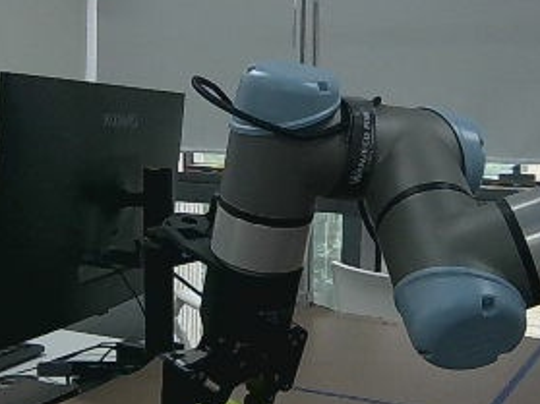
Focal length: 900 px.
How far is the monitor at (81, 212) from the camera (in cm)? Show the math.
Physical size ≈ 31.7 cm
Edges: (73, 328), (92, 81)
Size in pixels = sqrt((92 - 73)^2 + (328 - 81)^2) = 248 px
Depth = focal length * physical size / size in pixels = 900 * 31.7 / 248 = 115.0 cm
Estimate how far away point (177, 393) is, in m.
0.685
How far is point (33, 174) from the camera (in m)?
1.033
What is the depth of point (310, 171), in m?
0.621
